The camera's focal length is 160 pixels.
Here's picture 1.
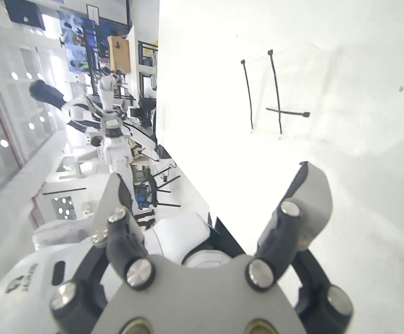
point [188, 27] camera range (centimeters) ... 41.3
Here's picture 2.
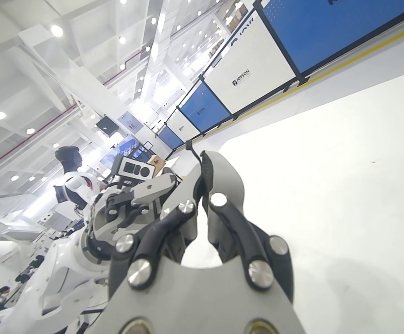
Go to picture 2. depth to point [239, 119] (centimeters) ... 316.7
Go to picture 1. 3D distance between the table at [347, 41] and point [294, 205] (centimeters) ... 17.5
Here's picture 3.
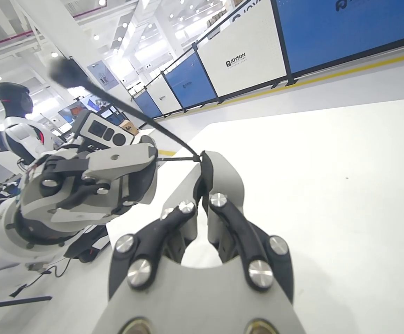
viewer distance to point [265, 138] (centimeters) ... 41.8
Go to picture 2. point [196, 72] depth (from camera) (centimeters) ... 574.6
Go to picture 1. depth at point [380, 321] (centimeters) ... 13.2
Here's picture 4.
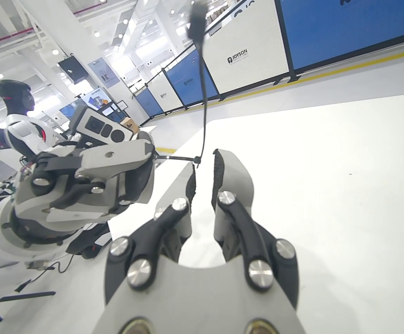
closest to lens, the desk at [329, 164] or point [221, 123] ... desk at [329, 164]
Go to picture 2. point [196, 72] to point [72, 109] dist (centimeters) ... 410.2
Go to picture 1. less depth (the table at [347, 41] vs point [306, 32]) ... table at [347, 41]
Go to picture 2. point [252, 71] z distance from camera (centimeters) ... 255.6
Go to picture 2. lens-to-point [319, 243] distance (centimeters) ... 20.6
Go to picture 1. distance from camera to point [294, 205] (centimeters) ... 7.5
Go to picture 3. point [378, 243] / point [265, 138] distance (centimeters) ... 30.4
